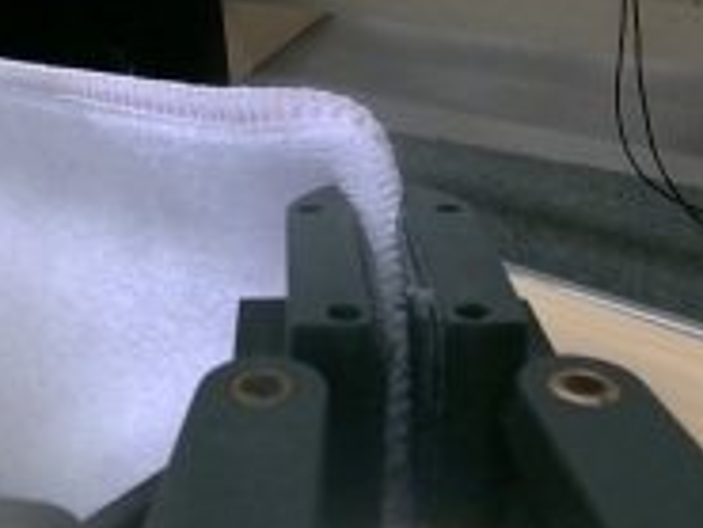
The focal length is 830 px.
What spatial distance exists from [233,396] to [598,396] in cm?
3.1

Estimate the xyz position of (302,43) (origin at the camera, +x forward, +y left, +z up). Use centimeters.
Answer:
(212.6, 13.1, 57.8)

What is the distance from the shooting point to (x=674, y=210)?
4.823 feet

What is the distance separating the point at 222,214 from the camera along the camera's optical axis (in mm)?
133

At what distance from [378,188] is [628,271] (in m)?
1.338

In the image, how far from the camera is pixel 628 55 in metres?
1.429

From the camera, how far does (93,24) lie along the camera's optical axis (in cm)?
143.7

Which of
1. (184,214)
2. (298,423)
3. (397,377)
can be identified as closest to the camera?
(298,423)

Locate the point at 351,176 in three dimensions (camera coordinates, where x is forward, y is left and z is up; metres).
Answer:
(0.117, 0.000, 0.013)

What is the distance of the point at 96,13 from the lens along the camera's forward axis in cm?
142.3

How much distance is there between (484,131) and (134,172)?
1.623 metres

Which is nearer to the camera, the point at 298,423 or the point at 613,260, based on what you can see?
the point at 298,423

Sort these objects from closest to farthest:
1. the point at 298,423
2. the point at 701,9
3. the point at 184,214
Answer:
the point at 298,423
the point at 184,214
the point at 701,9

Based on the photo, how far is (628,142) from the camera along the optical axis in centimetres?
160.5

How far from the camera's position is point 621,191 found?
1.525 meters

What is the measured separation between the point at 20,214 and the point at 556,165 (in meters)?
1.521

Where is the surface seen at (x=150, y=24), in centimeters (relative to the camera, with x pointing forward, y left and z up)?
(143.1, 36.1, 42.9)

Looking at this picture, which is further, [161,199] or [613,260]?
[613,260]

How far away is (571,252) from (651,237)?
0.137m

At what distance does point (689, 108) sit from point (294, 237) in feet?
5.432

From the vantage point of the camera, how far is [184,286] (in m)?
0.137

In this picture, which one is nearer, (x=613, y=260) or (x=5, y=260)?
(x=5, y=260)

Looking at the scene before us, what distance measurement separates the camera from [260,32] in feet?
6.773
